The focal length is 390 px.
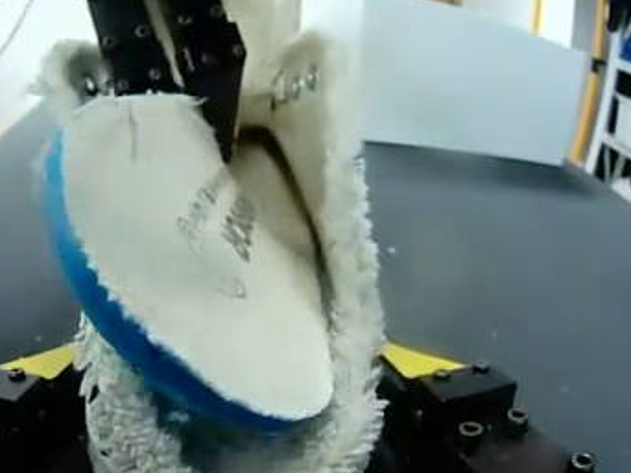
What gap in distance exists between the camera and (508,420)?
0.070 m

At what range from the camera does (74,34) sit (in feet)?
3.801

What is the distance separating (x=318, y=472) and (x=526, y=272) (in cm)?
18.4

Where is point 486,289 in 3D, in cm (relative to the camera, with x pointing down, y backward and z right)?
(2.7, -18.6, 8.9)

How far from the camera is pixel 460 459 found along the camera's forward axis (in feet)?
0.203

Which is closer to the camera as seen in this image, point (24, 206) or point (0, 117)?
point (24, 206)

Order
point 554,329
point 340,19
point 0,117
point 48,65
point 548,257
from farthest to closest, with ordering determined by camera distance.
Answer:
point 0,117, point 340,19, point 548,257, point 554,329, point 48,65

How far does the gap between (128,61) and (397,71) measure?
0.907ft

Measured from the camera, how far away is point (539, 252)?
8.90 inches

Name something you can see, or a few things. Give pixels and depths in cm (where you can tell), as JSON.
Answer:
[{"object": "insole", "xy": [198, 259]}, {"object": "shoe", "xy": [334, 215], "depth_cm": 9.7}]

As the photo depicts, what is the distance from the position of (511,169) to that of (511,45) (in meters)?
0.126

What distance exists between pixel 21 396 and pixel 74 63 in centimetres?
10.0

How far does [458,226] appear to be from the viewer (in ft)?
0.789

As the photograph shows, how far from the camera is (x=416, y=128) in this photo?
365mm

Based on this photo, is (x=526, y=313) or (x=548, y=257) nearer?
(x=526, y=313)

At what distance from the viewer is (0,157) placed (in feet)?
0.799

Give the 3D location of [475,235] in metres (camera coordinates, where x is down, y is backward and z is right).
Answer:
(0.001, -0.234, 0.102)

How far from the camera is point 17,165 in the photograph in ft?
0.776
